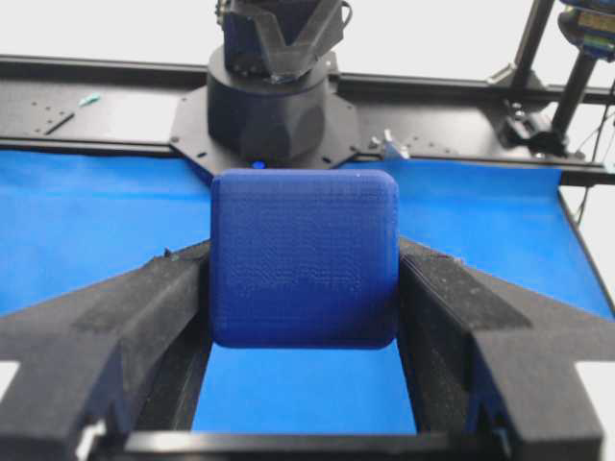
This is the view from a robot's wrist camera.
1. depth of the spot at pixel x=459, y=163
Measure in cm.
61.5 centimetres
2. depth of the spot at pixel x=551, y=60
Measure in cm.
80.0 centimetres
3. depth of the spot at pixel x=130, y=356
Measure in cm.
10.5 centimetres
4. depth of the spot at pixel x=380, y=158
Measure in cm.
62.7 centimetres
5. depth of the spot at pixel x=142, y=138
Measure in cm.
63.5 centimetres
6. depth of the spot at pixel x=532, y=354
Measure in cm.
8.8 centimetres
